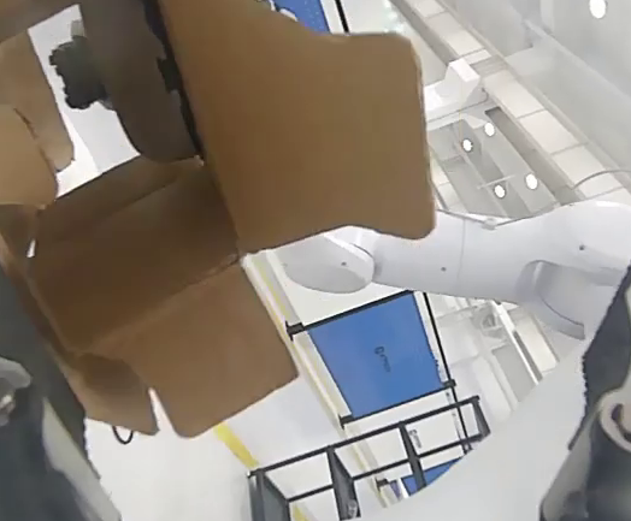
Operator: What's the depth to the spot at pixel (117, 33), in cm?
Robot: 16.9 cm
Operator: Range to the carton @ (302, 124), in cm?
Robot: 11.0 cm
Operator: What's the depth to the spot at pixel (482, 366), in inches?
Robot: 215.5 in
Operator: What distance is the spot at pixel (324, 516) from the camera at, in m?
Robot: 3.191 m
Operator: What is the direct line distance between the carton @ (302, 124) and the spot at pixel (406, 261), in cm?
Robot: 49.2 cm
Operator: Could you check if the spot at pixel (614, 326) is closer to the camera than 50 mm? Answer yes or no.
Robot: no
